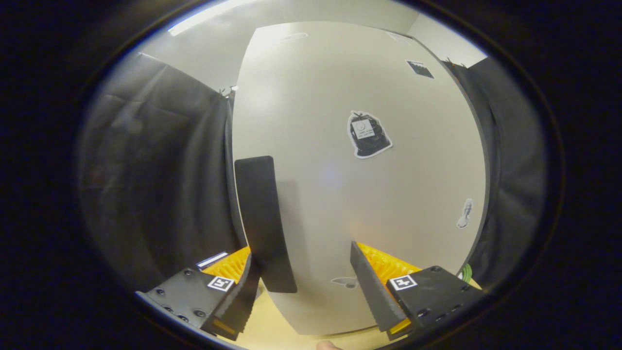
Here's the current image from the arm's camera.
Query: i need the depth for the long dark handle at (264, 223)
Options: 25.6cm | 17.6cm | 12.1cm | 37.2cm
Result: 12.1cm
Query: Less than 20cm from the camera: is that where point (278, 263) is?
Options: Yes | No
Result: Yes
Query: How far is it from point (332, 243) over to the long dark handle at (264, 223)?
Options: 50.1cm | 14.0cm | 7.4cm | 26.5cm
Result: 7.4cm
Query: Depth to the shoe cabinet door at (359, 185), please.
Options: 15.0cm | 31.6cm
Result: 15.0cm
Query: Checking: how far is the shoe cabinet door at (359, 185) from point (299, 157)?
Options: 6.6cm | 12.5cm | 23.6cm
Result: 6.6cm
